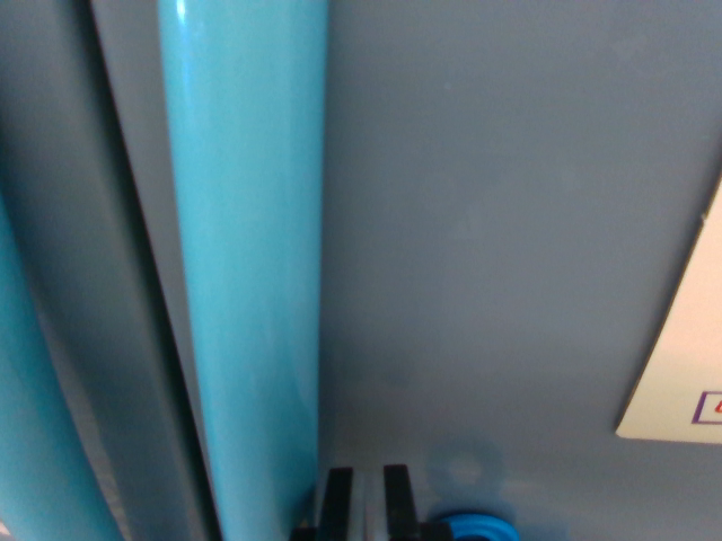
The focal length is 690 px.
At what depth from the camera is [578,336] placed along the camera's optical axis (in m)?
0.15

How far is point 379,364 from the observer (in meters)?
0.16

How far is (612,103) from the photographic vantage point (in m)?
0.12

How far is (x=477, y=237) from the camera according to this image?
0.14m

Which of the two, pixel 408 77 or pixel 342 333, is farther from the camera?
pixel 342 333

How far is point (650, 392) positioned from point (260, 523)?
93 millimetres

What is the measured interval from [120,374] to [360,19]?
0.09 m

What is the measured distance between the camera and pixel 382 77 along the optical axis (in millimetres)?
123

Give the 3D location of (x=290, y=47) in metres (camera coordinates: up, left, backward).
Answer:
(0.034, 0.011, -0.101)

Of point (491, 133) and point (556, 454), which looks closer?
point (491, 133)

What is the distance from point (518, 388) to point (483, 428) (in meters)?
0.02

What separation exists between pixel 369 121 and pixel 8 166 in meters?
0.07

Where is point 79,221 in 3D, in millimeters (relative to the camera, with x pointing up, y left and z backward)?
(11, 55, -133)

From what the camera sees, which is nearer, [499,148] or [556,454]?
[499,148]

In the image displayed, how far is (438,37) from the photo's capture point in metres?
0.12

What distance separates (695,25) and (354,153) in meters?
0.06

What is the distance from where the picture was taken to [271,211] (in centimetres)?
10.7

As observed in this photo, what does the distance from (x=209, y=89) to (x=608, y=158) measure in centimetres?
7.5

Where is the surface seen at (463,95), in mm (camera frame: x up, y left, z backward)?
(33, -18, -125)

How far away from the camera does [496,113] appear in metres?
0.13

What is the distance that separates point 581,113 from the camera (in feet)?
0.41
